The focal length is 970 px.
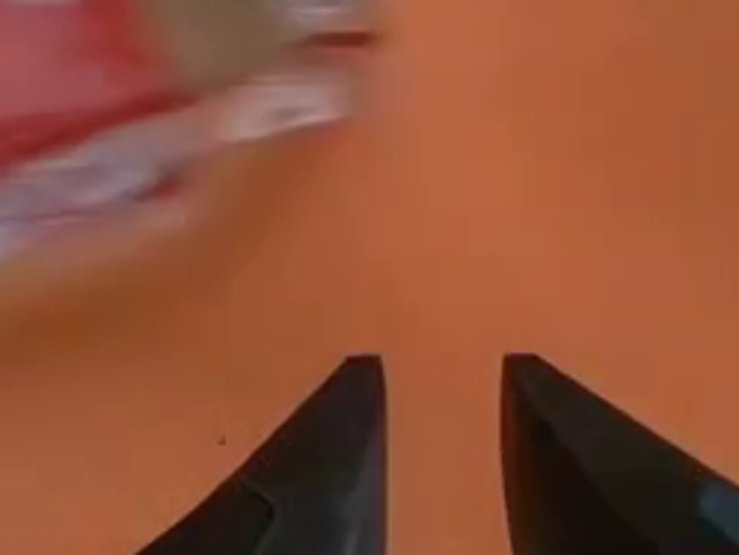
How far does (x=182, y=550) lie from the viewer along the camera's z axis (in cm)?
6.4

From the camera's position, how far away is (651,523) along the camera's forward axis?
7.0 cm

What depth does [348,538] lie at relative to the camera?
0.07m

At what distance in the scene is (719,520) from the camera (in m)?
0.07

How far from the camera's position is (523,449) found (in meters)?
0.10

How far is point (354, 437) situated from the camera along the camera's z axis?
0.08 meters

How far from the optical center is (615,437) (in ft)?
0.28
